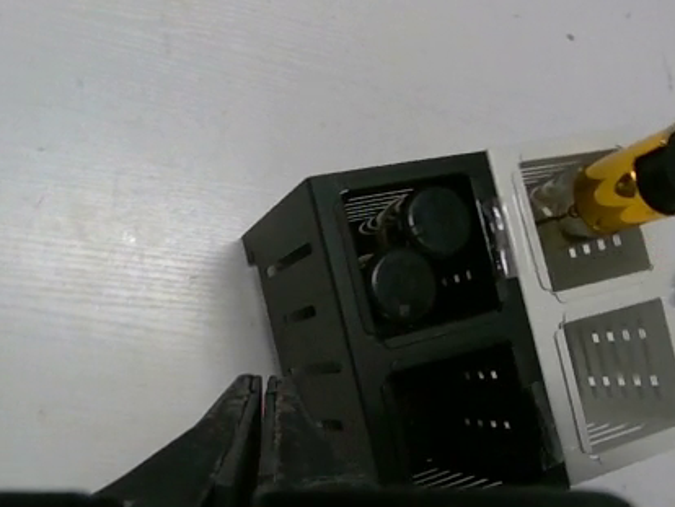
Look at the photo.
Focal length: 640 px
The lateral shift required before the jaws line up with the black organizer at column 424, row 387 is 4 inches right.
